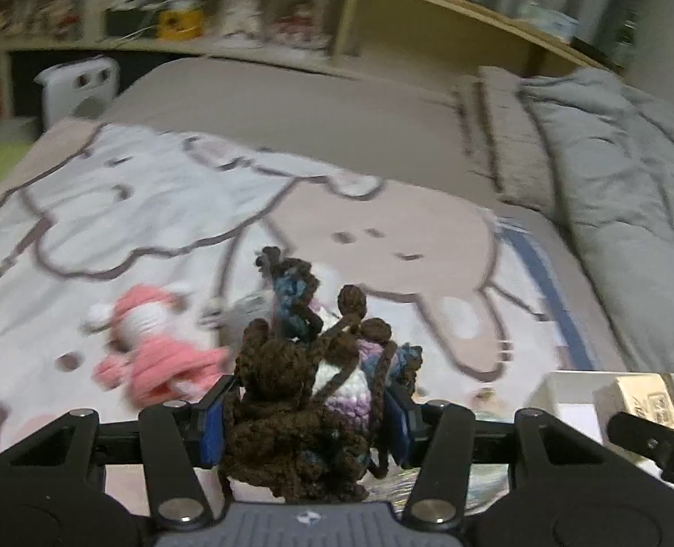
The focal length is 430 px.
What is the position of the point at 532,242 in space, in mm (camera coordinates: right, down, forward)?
(319, -52, 643)

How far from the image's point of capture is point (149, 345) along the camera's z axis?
284mm

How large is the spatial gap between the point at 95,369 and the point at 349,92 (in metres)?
0.867

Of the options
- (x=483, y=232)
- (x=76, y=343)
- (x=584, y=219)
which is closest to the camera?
(x=76, y=343)

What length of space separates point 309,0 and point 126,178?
802mm

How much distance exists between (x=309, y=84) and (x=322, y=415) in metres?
0.956

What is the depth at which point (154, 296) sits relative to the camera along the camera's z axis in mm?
317

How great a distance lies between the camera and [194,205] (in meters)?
0.490

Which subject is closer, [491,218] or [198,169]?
[198,169]

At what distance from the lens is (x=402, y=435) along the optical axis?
0.108 meters

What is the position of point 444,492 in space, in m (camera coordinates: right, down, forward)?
(0.019, 0.038, 0.066)

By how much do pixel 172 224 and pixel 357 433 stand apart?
0.396 meters

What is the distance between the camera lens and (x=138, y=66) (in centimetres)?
98.5

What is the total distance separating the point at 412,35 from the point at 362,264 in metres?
1.029

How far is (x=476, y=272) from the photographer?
20.76 inches

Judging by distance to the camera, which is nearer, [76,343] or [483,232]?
[76,343]

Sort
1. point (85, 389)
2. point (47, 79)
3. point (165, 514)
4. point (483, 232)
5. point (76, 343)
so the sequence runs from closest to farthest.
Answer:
point (165, 514) → point (85, 389) → point (76, 343) → point (483, 232) → point (47, 79)

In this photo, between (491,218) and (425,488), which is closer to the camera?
(425,488)

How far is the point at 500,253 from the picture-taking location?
1.848 ft

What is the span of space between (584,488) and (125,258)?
42.4 cm

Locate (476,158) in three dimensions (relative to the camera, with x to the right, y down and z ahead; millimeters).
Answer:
(308, -251, 880)

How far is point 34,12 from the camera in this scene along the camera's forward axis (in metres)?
0.889

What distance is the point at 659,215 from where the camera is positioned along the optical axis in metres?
0.614
